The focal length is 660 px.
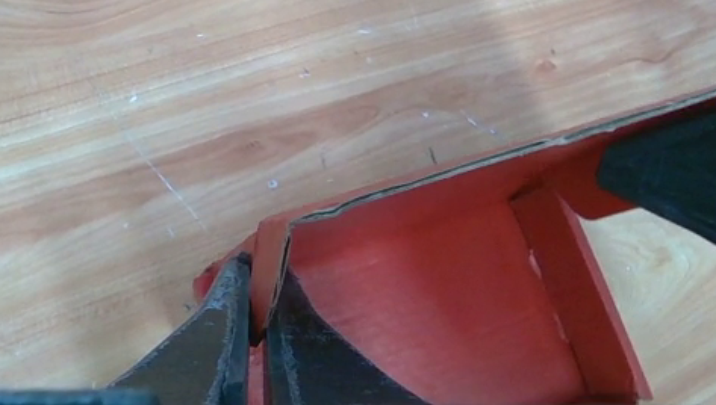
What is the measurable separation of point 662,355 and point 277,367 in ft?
0.745

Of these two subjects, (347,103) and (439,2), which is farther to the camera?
(439,2)

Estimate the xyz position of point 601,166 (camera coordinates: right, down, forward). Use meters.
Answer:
(0.062, -0.009, 0.178)

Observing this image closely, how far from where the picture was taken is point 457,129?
0.263 metres

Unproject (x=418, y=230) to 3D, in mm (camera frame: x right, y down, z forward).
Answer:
(21, 10, 242)

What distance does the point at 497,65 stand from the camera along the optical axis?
0.279 metres

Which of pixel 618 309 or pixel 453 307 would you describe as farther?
pixel 618 309

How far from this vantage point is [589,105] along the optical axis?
11.44 inches

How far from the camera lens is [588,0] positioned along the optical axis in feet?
1.005

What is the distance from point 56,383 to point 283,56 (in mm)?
138

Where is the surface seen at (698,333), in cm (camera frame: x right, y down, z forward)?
(13.4, 5.2, 28.0)

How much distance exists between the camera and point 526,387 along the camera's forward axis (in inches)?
9.74

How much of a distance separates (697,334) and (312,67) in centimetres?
18.6

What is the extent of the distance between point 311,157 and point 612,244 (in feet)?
0.418

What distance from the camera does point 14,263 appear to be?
19.1cm

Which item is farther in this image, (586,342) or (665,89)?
(665,89)

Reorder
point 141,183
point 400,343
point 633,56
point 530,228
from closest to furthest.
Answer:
point 141,183 → point 400,343 → point 530,228 → point 633,56

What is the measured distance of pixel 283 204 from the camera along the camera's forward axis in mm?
229

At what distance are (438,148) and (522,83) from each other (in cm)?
5.2

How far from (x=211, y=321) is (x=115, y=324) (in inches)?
4.36

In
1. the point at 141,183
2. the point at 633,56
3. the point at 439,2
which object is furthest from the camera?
the point at 633,56

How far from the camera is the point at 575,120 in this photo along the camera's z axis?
286 millimetres

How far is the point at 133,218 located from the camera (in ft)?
0.683
